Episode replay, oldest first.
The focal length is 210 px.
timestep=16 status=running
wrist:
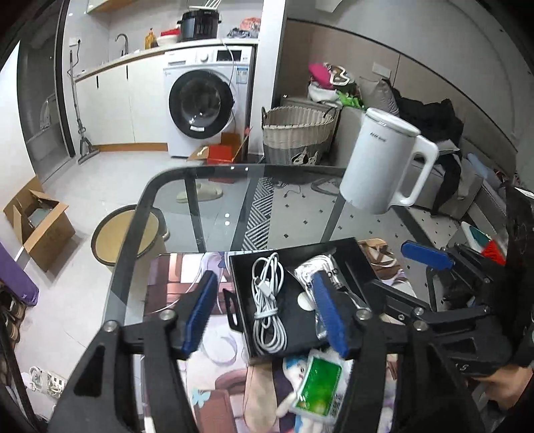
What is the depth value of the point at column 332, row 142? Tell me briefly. Estimated at 144.0 cm.
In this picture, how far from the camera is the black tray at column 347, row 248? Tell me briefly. About 27.8 cm.
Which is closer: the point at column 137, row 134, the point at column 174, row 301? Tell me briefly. The point at column 174, row 301 is in front.
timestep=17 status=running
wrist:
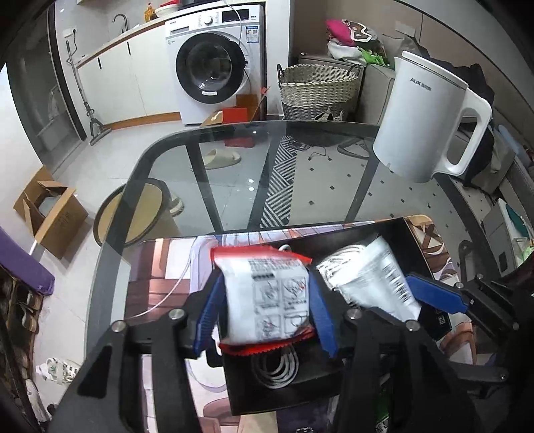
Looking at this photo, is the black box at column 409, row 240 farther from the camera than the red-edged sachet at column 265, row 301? Yep.
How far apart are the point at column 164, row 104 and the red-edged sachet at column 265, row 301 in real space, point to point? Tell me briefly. Straight line: 171.0 cm.
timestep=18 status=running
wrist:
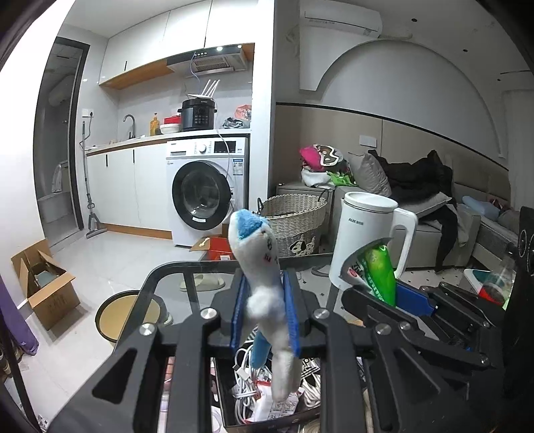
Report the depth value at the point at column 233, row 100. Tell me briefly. About 169.0 cm.
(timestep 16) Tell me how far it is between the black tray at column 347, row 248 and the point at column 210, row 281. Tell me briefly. Looks like 22.7 cm.
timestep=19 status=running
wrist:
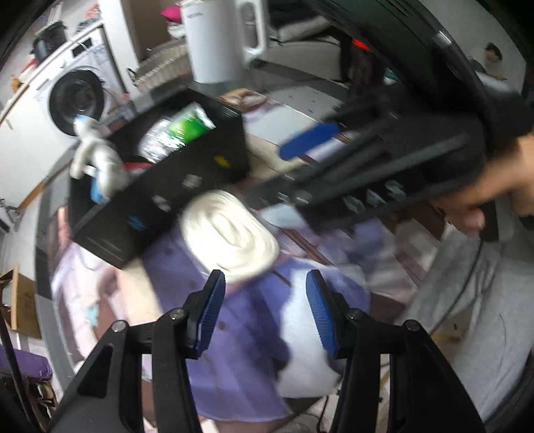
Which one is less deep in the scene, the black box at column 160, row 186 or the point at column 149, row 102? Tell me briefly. The black box at column 160, row 186 sits closer.
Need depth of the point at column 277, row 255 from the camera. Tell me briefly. Close to 16.1 cm.
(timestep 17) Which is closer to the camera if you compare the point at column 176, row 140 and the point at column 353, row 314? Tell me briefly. The point at column 353, row 314 is nearer the lens.
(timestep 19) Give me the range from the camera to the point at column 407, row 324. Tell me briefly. That's 6.4 cm.
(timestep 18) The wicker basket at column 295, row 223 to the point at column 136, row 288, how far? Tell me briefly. Just about 104.8 cm.
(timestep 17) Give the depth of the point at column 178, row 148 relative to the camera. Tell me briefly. It's roughly 42.0 cm from the lens.
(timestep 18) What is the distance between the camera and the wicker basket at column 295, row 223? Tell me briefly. Estimated at 116.0 cm.
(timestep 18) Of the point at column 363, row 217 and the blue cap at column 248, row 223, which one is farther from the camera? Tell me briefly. Farther: the point at column 363, row 217
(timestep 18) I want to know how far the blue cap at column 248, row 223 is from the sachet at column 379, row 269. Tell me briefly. That's roughly 9.2 cm.
